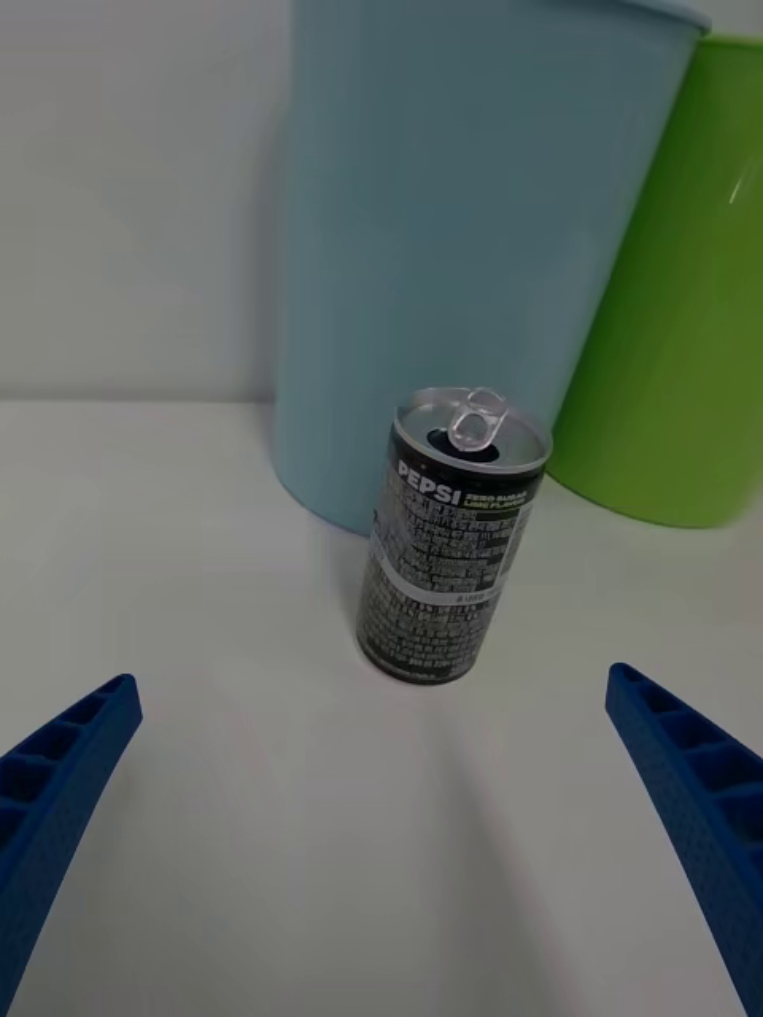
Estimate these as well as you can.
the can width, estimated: 0.051 m
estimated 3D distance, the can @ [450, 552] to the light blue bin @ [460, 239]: 0.117 m
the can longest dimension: 0.113 m
